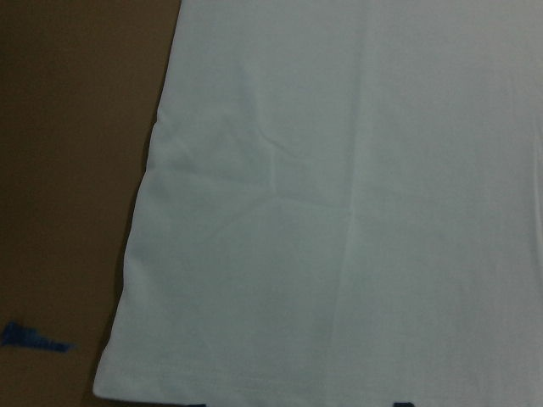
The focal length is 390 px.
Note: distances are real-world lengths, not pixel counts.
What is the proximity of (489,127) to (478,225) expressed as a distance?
0.085m

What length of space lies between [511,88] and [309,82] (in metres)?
0.195

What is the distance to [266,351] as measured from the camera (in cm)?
24.2

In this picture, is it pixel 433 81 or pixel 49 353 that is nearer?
pixel 49 353

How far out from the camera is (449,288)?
11.47 inches

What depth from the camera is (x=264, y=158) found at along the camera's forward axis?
260mm

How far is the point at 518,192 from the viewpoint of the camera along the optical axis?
0.329 m

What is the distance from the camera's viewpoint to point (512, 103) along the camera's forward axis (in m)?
0.342

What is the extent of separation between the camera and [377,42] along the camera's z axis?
0.305 m

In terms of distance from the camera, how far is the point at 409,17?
1.049ft

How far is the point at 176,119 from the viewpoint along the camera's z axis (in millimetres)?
245

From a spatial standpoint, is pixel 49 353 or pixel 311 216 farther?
pixel 311 216

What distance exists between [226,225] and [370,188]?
10.8 cm

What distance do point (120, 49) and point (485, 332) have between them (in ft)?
1.055

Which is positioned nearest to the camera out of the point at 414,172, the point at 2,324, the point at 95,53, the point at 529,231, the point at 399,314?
the point at 2,324

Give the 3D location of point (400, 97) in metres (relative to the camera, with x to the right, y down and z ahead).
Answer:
(0.098, -0.083, 0.303)

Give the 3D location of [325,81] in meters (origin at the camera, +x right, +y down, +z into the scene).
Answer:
(0.038, -0.089, 0.284)

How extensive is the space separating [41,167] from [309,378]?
0.201 metres

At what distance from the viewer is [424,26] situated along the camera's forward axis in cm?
32.3

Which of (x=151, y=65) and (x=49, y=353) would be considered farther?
(x=151, y=65)

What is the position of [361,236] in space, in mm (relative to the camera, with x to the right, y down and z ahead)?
(62, 22, 274)

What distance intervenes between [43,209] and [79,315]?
61mm

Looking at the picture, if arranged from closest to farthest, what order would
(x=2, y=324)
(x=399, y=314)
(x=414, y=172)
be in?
1. (x=2, y=324)
2. (x=399, y=314)
3. (x=414, y=172)
